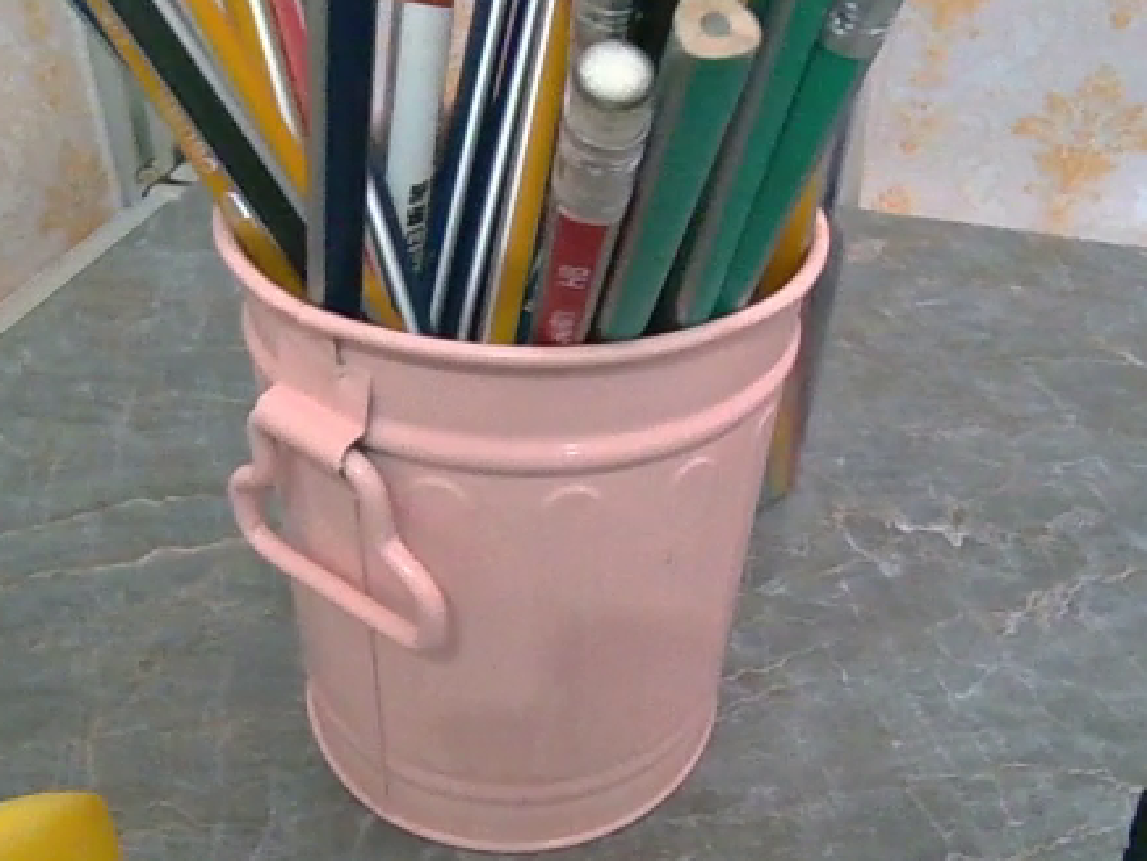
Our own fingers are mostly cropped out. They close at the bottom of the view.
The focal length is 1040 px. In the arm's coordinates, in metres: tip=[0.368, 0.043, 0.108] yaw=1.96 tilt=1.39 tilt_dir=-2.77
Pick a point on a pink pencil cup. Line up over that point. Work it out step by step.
Pink pencil cup: at (510, 539)
Spot straight below the gripper: below the image
Gap right in the image ≈ -0.014 m
Gap up in the image ≈ 0.059 m
Image right, in the arm's axes = (cos(yaw), sin(yaw)) = (cos(1.96), sin(1.96)) = (-0.379, 0.925)
Image up, in the arm's axes = (-sin(yaw), cos(yaw)) = (-0.925, -0.379)
Move = gap right × image right + gap up × image up = -0.014 × (-0.379, 0.925) + 0.059 × (-0.925, -0.379) = (-0.049, -0.035) m
Goal = tip + move = (0.368, 0.043) + (-0.049, -0.035) = (0.319, 0.008) m
Distance to move = √((-0.049)² + (-0.035)²) = 0.060 m
Lined up already (within 0.02 m)? 0.060 ≥ 0.02, so no
